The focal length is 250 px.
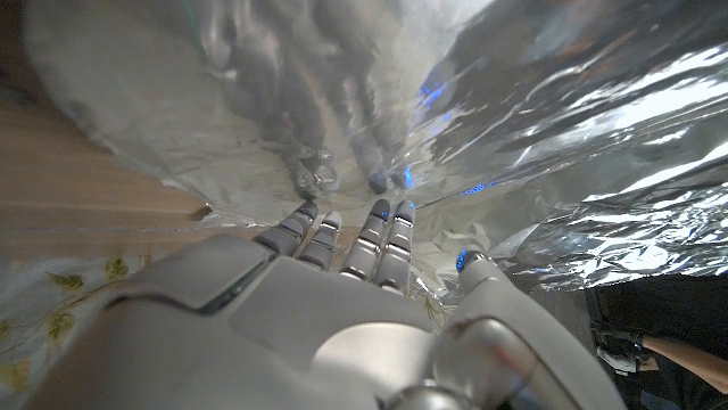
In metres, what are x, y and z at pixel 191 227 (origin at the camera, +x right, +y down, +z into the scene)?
(-0.174, 0.012, 0.249)

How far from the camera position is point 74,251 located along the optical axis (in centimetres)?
30.3

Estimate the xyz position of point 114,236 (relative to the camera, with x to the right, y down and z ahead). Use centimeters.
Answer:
(-25.4, 2.1, 25.2)

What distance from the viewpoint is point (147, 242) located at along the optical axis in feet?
1.004

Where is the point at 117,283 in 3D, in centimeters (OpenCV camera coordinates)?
(-38.9, 9.9, 39.1)

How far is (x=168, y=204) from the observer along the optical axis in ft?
0.559

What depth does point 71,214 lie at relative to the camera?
0.548 ft

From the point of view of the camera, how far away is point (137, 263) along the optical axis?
41.1cm

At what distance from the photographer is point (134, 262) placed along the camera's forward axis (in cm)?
41.0

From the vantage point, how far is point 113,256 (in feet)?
1.268

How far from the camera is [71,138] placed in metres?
0.087

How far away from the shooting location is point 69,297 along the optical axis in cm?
35.7
